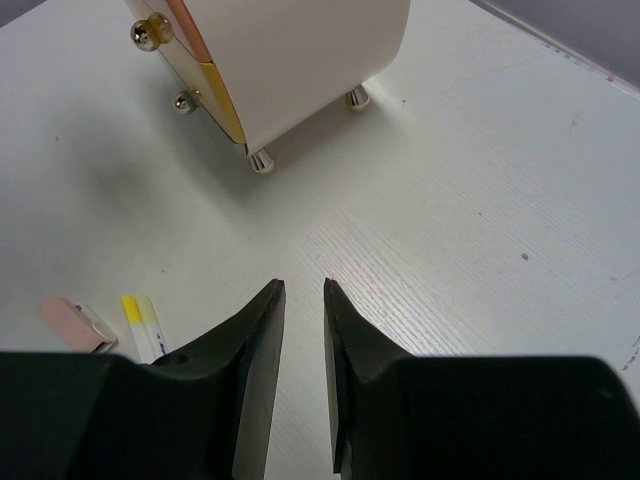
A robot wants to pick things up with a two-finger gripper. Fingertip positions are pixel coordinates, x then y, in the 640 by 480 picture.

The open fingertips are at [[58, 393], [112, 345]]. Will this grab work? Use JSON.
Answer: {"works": false, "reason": "finger_hits_object"}

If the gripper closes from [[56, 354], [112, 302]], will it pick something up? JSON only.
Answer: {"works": true}

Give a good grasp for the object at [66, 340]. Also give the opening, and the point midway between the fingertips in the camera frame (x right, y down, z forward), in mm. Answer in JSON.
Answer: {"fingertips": [[65, 348], [105, 309]], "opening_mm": 47, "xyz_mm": [-216, 77, 358]}

